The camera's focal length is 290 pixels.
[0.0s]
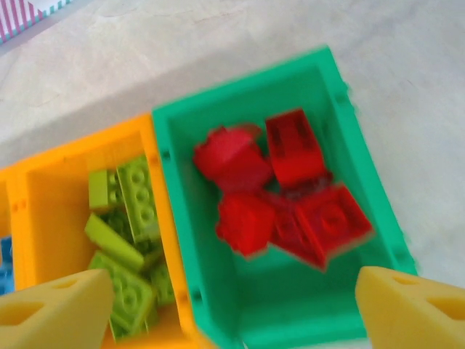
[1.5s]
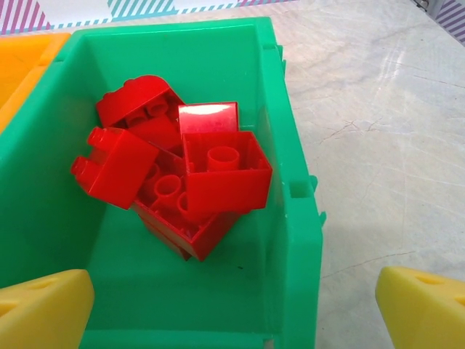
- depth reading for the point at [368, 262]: 15.3 cm.
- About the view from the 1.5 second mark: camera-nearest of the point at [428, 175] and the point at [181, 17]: The point at [428, 175].
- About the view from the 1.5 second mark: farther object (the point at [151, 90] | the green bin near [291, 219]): The point at [151, 90].
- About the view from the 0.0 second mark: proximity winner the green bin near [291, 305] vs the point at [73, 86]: The green bin near [291, 305].
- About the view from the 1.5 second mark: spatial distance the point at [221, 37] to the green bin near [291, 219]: 12.6 cm.
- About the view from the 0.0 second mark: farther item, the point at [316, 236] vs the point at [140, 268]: The point at [140, 268].
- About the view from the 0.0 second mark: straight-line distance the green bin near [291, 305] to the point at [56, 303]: 18.5 cm.
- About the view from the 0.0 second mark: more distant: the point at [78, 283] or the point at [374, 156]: The point at [374, 156].
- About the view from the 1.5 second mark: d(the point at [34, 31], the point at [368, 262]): 47.8 cm.
